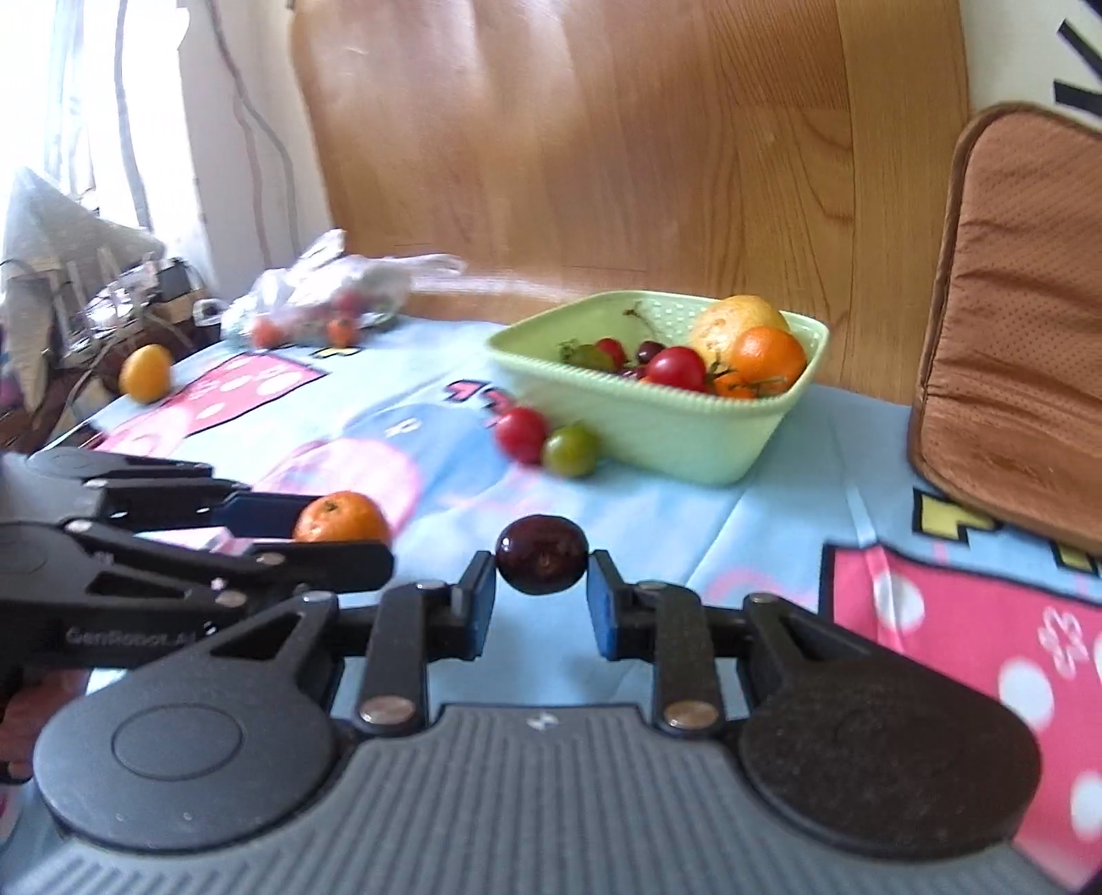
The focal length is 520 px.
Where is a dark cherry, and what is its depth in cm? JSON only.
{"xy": [541, 554], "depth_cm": 13.2}
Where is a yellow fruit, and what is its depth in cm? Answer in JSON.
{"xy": [144, 372], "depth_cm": 42.6}
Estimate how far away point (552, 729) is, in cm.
5.4
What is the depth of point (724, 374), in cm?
25.3
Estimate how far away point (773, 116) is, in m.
0.28
